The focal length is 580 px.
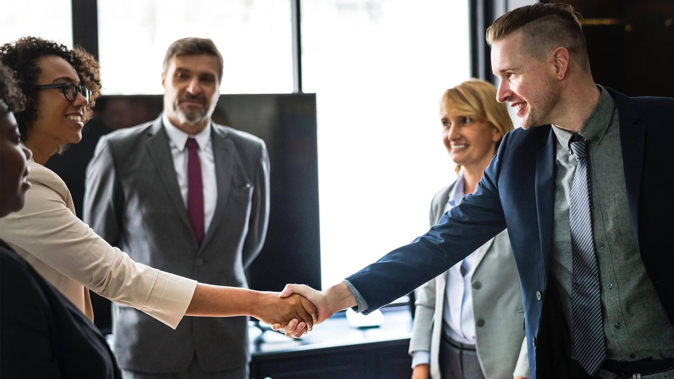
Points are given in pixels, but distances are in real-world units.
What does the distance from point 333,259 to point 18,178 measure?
263 centimetres

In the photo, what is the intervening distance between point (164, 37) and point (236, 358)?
195 cm

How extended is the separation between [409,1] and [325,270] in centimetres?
191

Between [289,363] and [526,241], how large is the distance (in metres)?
1.69

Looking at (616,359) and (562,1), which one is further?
(562,1)

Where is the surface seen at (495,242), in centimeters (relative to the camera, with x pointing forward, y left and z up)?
(231, -64, -21)

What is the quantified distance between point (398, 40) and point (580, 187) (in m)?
2.39

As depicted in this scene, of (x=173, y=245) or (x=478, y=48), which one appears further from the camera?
(x=478, y=48)

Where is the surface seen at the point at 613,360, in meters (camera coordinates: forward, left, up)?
(1.68, -0.80, -0.50)

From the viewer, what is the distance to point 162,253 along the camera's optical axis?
2600 mm

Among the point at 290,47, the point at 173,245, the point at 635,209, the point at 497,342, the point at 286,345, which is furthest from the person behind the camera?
the point at 290,47

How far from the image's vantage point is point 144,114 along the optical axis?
299 centimetres

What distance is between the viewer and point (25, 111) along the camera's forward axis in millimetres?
1786

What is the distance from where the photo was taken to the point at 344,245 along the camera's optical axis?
3.69 metres

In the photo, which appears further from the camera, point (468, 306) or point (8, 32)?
point (8, 32)

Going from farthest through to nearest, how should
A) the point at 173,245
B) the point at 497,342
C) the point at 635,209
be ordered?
the point at 173,245 > the point at 497,342 > the point at 635,209

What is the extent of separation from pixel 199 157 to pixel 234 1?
128 cm

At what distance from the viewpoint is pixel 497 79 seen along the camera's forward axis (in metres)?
3.95

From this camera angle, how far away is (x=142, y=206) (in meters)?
2.63

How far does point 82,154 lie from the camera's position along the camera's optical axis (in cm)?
287

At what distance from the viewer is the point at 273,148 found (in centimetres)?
318

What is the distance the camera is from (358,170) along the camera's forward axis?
12.3 feet

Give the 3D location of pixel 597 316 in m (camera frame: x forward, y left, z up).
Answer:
(1.68, -0.76, -0.37)
